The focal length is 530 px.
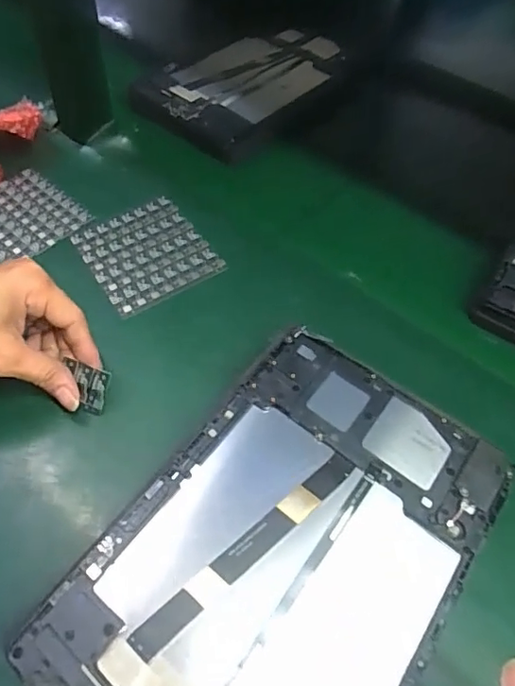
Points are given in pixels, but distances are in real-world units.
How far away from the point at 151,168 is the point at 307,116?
0.569ft

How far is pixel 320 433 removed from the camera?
320 millimetres

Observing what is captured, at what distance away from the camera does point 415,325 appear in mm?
412

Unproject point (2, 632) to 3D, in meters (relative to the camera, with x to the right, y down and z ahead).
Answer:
(-0.134, 0.148, 0.280)

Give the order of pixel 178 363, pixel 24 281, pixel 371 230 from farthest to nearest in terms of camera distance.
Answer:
pixel 371 230 → pixel 178 363 → pixel 24 281

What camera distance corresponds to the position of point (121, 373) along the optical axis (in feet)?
1.191

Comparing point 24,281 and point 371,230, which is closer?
point 24,281

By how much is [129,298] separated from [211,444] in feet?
0.473

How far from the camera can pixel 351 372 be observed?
34.6 cm

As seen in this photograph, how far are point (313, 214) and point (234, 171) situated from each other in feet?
0.291

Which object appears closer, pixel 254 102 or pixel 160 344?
pixel 160 344

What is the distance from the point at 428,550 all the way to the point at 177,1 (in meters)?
0.859

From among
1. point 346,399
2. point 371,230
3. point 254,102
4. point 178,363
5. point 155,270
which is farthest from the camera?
point 254,102

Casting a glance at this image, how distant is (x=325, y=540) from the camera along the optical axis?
0.949 feet

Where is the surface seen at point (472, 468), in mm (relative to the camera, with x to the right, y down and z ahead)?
(117, 67, 317)

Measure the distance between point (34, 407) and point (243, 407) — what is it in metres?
0.139

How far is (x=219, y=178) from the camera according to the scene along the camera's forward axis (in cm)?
49.0

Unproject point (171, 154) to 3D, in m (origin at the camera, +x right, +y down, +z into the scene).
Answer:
(-0.086, -0.188, 0.497)

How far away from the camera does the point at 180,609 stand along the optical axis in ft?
0.877

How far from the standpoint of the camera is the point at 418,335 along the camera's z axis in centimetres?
40.8

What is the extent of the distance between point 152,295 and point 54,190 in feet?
0.509

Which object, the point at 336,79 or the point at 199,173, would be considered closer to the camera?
the point at 199,173

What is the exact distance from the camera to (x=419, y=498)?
0.306 m
